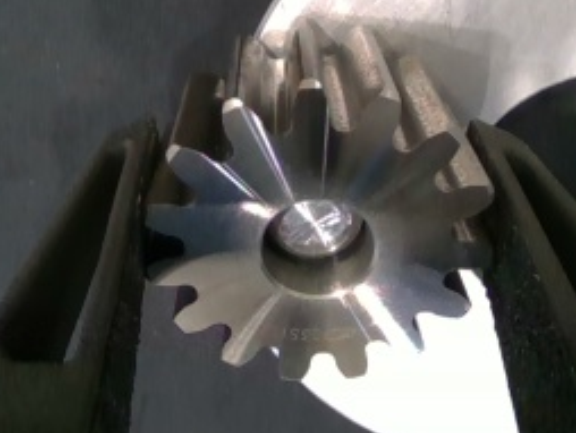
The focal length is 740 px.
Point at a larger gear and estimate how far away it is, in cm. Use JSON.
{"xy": [325, 234], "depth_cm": 11.1}
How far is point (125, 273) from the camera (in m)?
0.089
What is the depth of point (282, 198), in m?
0.104
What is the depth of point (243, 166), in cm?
10.3
